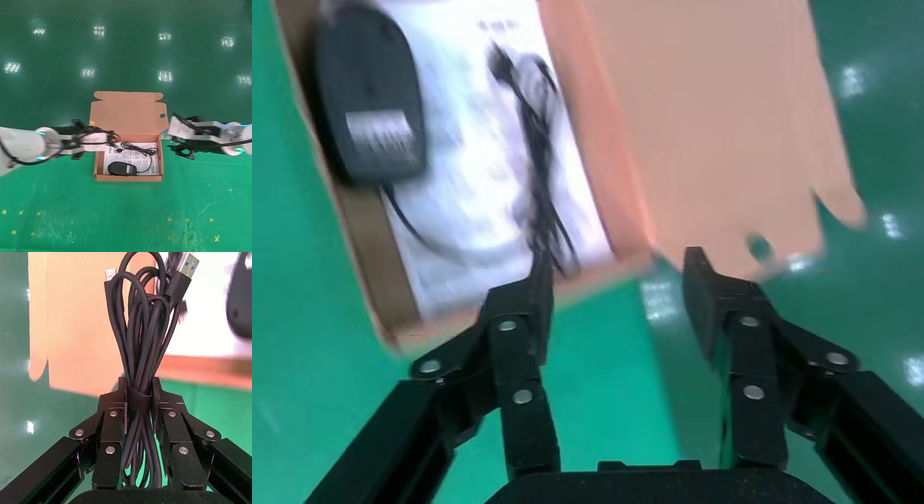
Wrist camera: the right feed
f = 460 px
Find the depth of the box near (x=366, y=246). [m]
0.285 m
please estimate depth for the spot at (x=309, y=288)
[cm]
27.7 cm
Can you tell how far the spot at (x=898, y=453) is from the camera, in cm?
8.1 cm
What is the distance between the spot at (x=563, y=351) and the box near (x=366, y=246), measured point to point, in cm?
16.1 cm
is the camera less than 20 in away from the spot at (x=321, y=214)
Yes
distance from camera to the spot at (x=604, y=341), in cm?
37.5 cm
